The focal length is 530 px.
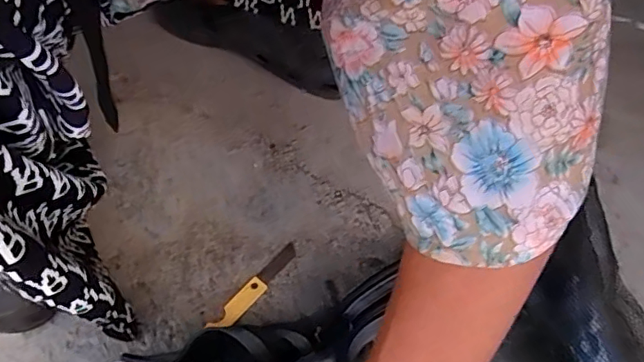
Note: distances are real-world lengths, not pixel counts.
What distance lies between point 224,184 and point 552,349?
0.329m

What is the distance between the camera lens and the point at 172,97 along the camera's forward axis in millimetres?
589

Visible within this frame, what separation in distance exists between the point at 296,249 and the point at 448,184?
292 millimetres

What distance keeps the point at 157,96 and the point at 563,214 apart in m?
0.466

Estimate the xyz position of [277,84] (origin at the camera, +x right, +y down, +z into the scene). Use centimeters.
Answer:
(-5.1, -11.1, 61.5)

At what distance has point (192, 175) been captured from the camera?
54.2 cm

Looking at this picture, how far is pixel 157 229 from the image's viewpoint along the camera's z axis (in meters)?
0.513

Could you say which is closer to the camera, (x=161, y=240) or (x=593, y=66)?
(x=593, y=66)

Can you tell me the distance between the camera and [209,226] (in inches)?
20.31

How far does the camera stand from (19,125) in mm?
244

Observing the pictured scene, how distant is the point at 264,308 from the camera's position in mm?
482

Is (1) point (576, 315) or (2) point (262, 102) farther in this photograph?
(2) point (262, 102)

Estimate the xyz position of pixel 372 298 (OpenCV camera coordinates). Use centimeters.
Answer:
(4.2, 9.6, 43.8)

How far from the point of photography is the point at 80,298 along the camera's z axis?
1.077 ft

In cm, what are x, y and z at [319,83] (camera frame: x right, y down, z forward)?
(-0.3, -10.4, 57.1)

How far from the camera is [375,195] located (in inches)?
21.36

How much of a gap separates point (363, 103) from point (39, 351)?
15.07 inches

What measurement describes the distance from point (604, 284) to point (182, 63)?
0.476 metres

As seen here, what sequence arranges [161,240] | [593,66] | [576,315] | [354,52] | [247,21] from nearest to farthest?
[593,66] → [354,52] → [576,315] → [161,240] → [247,21]

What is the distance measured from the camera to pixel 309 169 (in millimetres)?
553

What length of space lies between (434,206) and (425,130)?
0.034 metres

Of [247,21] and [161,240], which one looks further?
[247,21]

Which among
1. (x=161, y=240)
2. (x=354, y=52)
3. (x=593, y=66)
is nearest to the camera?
(x=593, y=66)
